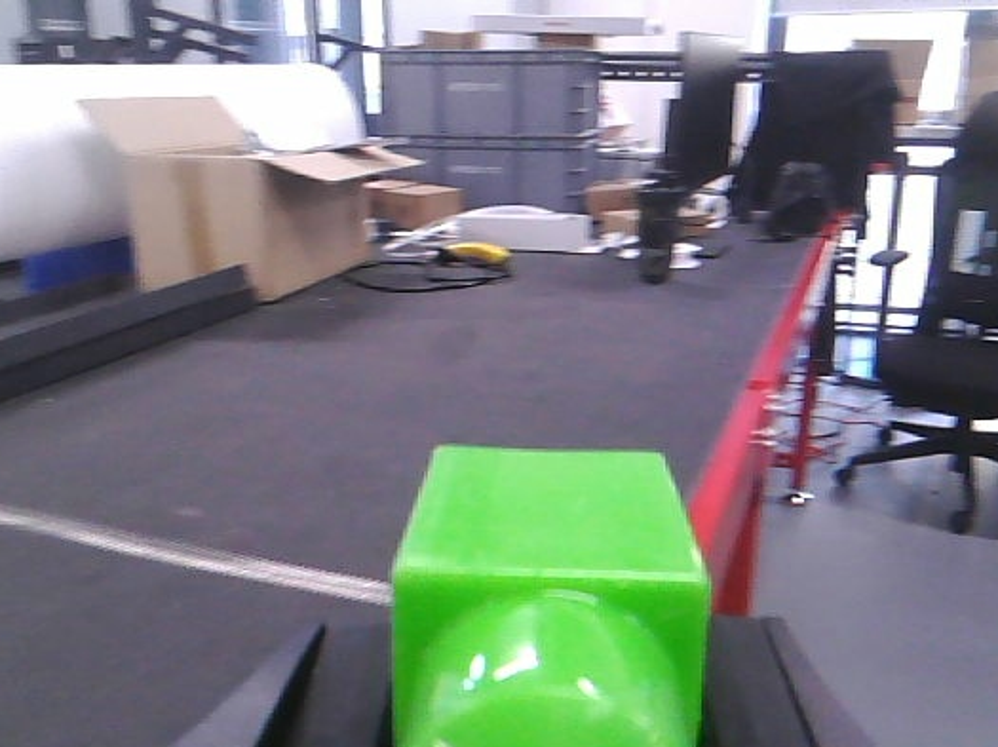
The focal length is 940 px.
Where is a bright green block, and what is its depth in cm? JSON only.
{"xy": [550, 574], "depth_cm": 9.5}
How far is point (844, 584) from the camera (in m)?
2.212
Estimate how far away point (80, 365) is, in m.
1.311
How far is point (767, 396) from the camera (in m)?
1.210
